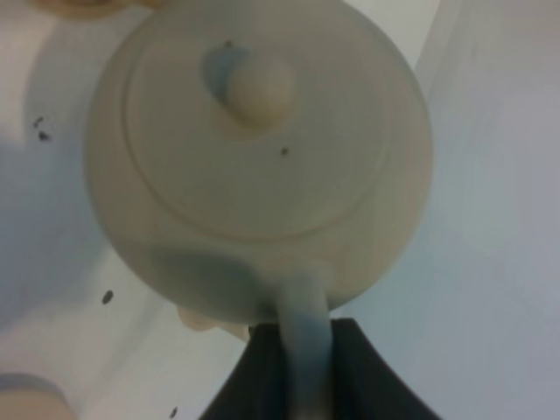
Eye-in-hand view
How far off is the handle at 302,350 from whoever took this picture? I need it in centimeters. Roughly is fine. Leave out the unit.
10
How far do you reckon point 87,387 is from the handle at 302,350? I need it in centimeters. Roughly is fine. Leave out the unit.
21
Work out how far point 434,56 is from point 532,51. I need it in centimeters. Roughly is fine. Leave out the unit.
8
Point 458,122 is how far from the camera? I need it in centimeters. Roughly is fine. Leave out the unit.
46
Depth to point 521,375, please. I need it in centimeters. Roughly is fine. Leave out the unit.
46
